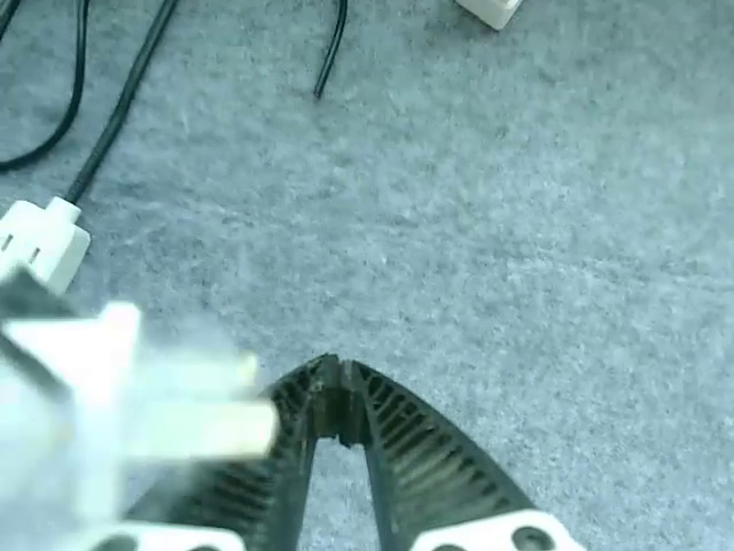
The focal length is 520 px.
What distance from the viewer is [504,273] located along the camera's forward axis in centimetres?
24.4

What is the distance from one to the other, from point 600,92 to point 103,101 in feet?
0.78

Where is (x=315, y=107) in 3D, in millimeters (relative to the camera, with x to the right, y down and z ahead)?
(-31, -80, 246)

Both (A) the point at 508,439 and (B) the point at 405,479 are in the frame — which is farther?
(A) the point at 508,439

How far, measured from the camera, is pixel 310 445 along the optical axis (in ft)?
0.35

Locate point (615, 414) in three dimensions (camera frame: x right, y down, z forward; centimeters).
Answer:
(10.8, 6.4, 24.1)

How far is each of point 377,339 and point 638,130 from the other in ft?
0.54

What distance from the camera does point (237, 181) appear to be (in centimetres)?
24.0

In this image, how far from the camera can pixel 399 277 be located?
240 millimetres

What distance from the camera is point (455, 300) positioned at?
0.24 m

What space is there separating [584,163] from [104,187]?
0.23 m

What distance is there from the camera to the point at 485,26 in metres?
0.26

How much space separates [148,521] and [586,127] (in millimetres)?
248

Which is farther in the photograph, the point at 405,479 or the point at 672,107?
the point at 672,107

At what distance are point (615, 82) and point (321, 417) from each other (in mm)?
231

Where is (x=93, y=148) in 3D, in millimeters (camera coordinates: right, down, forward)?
(-130, -58, 235)

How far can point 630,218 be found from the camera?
0.25m

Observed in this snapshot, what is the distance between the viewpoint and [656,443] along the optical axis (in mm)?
240

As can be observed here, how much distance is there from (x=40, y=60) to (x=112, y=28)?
0.04 meters

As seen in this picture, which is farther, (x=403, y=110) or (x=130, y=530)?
(x=403, y=110)

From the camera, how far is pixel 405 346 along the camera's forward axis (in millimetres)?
237
